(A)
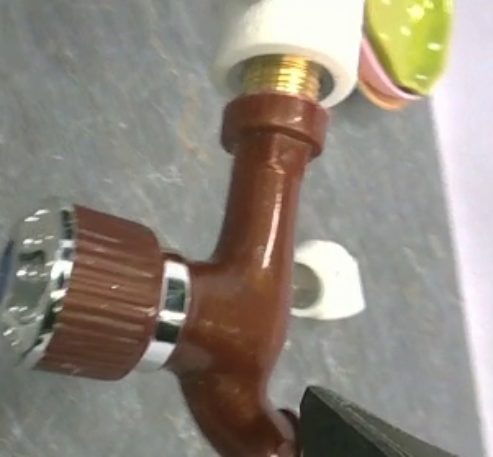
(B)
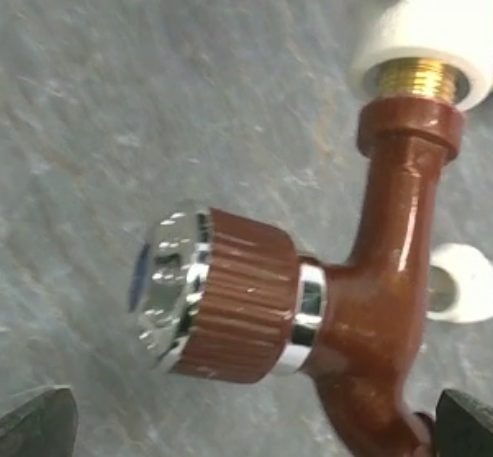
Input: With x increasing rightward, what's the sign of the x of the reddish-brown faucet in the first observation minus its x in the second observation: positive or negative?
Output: negative
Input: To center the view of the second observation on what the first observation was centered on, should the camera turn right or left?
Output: right
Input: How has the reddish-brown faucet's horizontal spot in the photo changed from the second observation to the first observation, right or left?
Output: left
